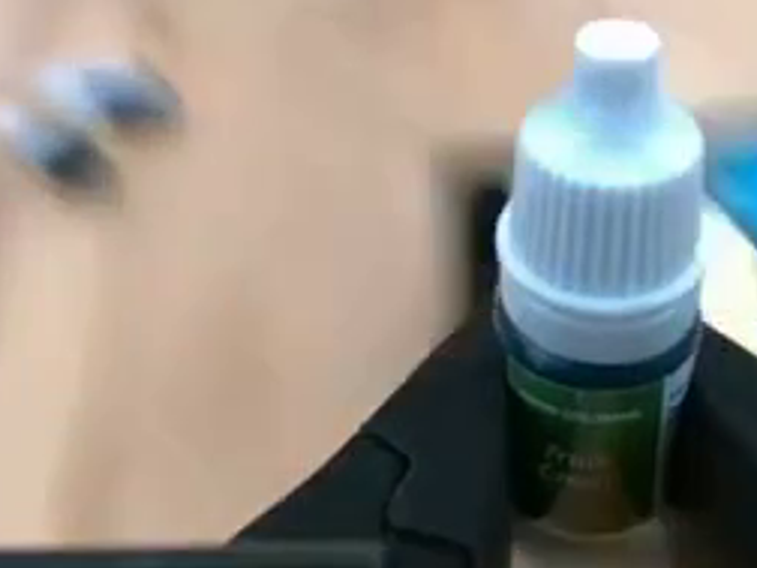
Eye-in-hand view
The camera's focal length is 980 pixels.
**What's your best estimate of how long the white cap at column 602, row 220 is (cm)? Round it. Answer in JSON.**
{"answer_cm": 3}

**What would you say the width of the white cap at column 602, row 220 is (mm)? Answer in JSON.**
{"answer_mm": 14}

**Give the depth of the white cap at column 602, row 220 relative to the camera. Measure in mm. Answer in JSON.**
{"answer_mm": 72}

